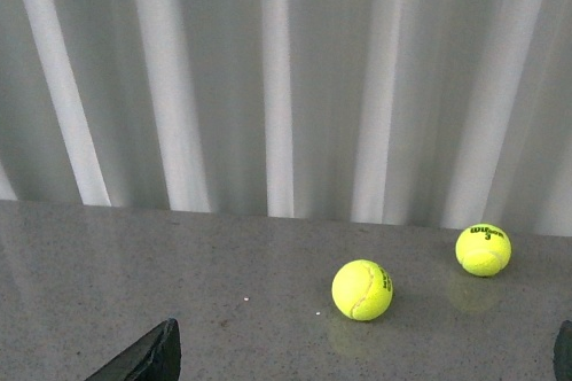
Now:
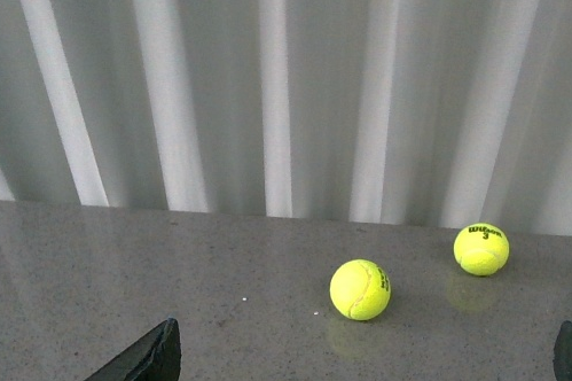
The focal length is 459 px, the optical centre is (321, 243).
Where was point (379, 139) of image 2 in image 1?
[382, 139]
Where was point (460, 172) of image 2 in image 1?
[462, 173]
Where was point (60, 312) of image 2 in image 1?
[62, 312]
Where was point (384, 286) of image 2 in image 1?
[386, 286]
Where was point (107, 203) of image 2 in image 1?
[109, 203]
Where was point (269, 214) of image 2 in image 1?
[271, 214]
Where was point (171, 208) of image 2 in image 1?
[173, 208]
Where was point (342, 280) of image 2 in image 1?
[344, 280]
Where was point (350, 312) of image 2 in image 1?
[352, 312]
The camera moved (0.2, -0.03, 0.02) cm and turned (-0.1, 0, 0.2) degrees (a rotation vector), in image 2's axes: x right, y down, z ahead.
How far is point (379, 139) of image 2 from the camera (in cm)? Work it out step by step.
Match in image 1: (382, 139)
Lens distortion: small
With the camera's turn undone = (382, 139) rotated by (0.1, 0, -0.2) degrees = (382, 138)
Shift in x = 382 - 379 = 3 px, too small to triangulate
Depth by eye ~ 64.0 cm
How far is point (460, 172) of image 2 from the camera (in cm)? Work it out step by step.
Match in image 1: (462, 173)
Lens distortion: small
With the camera's turn undone = (462, 173) rotated by (0.1, 0, -0.2) degrees = (462, 172)
Shift in x = 462 - 460 = 2 px, too small to triangulate
Depth by eye ~ 67.1 cm
